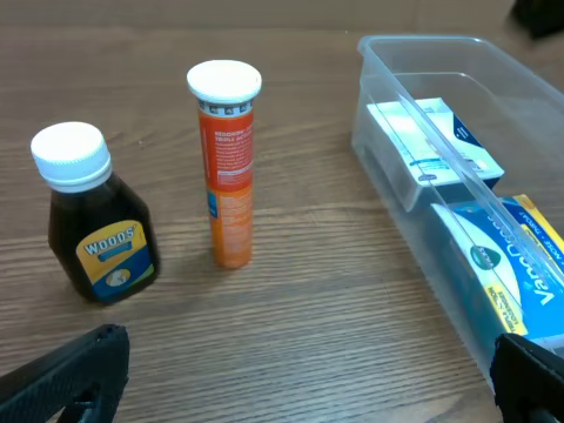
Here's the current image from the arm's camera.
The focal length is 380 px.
The distance from the camera to the surface at 408,250 is 287 mm.
Measured from the camera, the surface at 179,20 is 540 mm away.
Relative to the camera, the surface at 270,175 sits at a depth of 336 mm.
When the surface at 48,64 and the surface at 555,79 are compared by camera distance, the farther is the surface at 555,79.
Along the camera's viewing axis, the surface at 323,393 is 212 mm out.
The real-world distance between the surface at 323,393 and the surface at 48,64 is approximately 454 mm.
In this image, the depth of the surface at 203,381 is roughly 214 mm.
